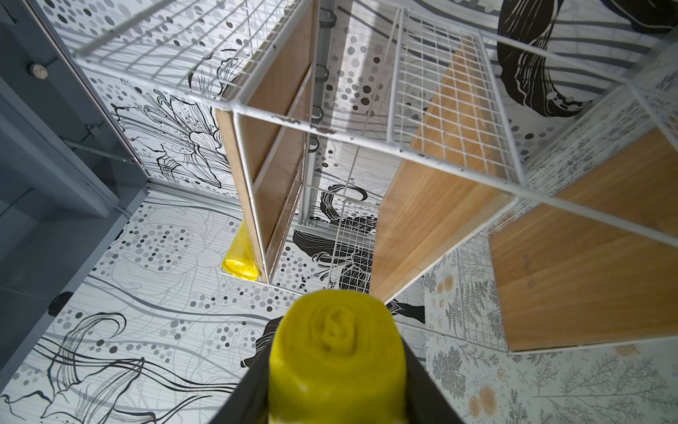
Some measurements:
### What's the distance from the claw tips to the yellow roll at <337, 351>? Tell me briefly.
The yellow roll at <337, 351> sits 1.0 inches from the gripper's fingertips.

